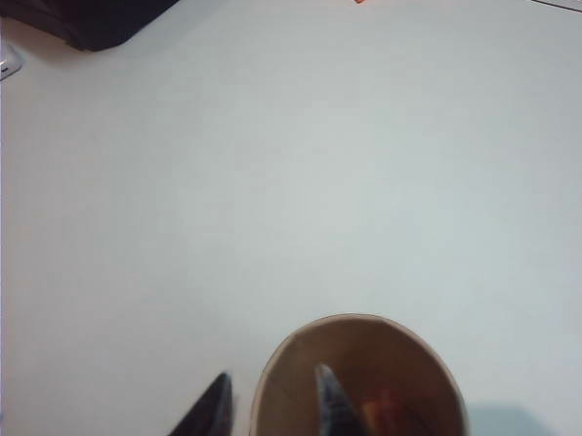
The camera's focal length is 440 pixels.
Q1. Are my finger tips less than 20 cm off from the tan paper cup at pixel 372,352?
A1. Yes.

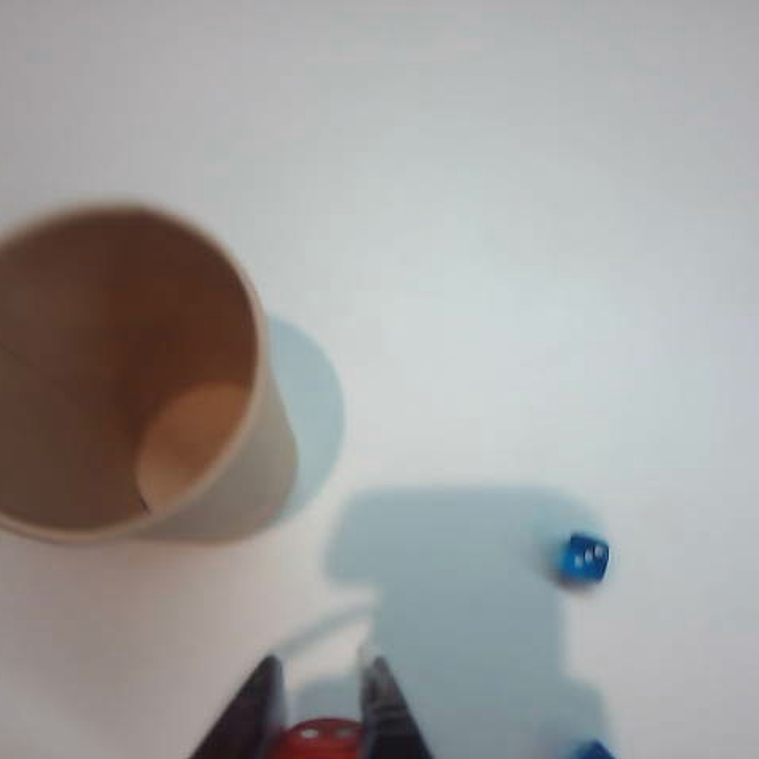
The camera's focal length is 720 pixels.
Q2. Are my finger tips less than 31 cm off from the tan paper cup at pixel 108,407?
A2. Yes.

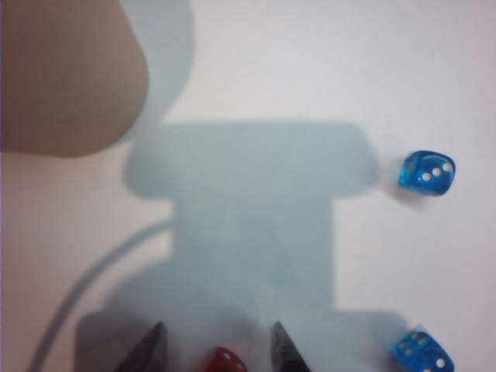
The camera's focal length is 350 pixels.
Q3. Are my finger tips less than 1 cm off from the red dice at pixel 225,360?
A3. No.

